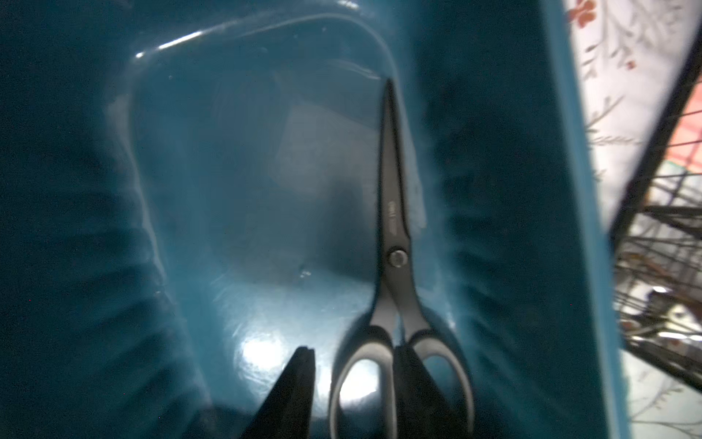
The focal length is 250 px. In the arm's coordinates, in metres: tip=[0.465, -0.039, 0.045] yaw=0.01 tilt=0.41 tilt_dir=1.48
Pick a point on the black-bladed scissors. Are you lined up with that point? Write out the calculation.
Black-bladed scissors: at (396, 299)
Going straight down, the gripper lands at: (348, 323)
Offset right in the picture: about 0.023 m
Offset up in the picture: about 0.013 m
Picture right, in the arm's axes = (cos(yaw), sin(yaw)) = (cos(0.01), sin(0.01)) = (1.000, 0.010)
Picture up, in the arm's axes = (-sin(yaw), cos(yaw)) = (-0.010, 1.000)
Move = offset right * picture right + offset up * picture up = 0.023 * (1.000, 0.010) + 0.013 * (-0.010, 1.000) = (0.023, 0.013) m
New position = tip + move = (0.465, -0.039) + (0.023, 0.013) = (0.488, -0.026) m
Distance to move = sqrt(0.023^2 + 0.013^2) = 0.026 m
Lined up (within 0.02 m)? 0.026 >= 0.02, so no
